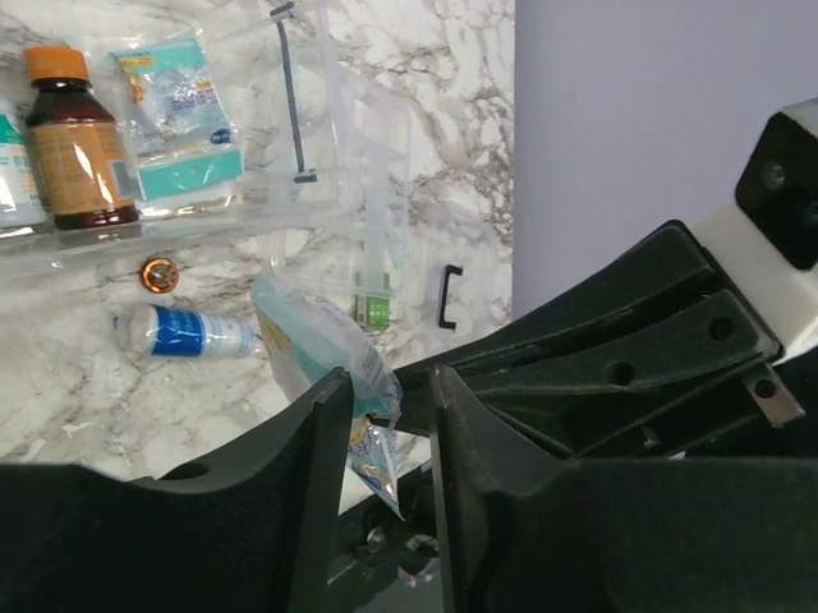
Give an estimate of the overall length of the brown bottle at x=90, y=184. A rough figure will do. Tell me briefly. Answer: 0.10 m.
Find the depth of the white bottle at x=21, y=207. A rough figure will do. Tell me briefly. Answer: Roughly 0.26 m from the viewpoint.
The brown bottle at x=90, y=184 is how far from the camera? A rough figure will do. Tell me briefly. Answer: Roughly 0.28 m from the viewpoint.
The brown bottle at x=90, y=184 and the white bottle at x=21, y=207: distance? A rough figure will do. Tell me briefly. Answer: It comes to 0.04 m.
